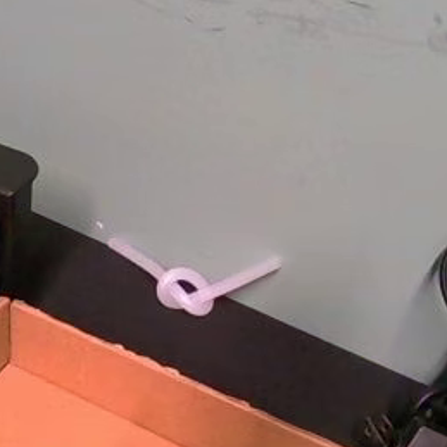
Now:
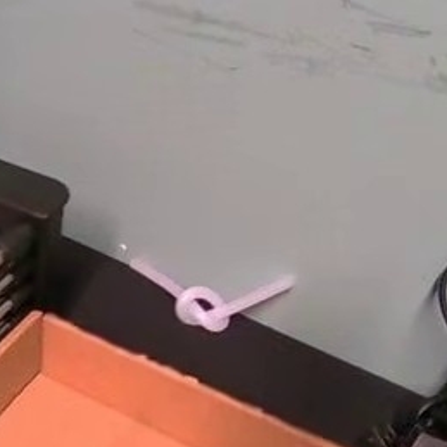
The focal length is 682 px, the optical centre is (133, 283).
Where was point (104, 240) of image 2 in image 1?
[79, 218]
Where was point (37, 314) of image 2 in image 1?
[4, 301]
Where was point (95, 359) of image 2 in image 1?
[69, 349]
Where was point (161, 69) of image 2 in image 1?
[139, 31]
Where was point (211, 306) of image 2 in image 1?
[194, 288]
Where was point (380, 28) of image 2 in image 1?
out of view
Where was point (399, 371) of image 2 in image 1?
[394, 357]
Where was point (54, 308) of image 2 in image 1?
[22, 293]
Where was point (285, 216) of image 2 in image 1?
[274, 192]
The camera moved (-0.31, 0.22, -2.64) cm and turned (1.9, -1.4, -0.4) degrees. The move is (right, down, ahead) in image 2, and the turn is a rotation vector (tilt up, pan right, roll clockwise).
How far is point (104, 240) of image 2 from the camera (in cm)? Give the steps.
Same point in image 1: (79, 218)
Lens distortion: small
Corrected for the turn = (79, 218) rotated by (-1.9, 1.4, 0.4) degrees = (96, 241)
Disparity in x = 96 - 104 = -8 px, too small to triangulate
Estimated depth ≈ 43.1 cm
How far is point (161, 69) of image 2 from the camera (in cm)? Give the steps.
Same point in image 1: (139, 31)
Lens distortion: small
Corrected for the turn = (139, 31) rotated by (-1.9, 1.4, 0.4) degrees = (157, 56)
Disparity in y = 56 - 69 = -13 px
Pixels from centre = 56 - 283 = -227 px
Depth = (focal length × move down - pixels from centre × move ahead) / disparity = (682 × 0.22 - (-227) × (-2.64)) / (-13) = (150.04 - 599.28) / (-13) = -449.24 / (-13) = 34.6 cm
